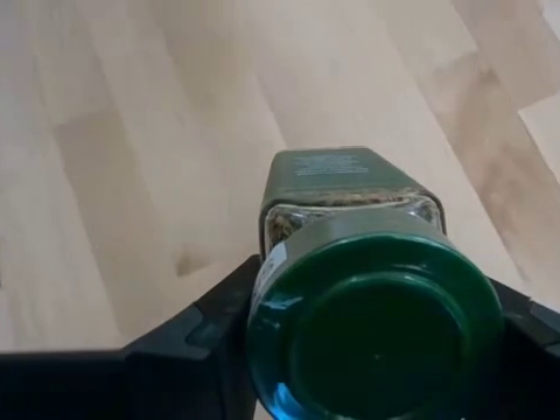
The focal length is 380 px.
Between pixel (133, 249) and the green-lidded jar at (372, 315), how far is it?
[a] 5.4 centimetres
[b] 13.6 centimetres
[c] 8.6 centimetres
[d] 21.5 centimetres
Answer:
d
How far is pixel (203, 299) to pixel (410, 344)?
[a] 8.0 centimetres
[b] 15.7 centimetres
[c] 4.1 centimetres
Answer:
c
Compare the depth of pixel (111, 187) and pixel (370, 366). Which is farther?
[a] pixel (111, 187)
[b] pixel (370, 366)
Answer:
a
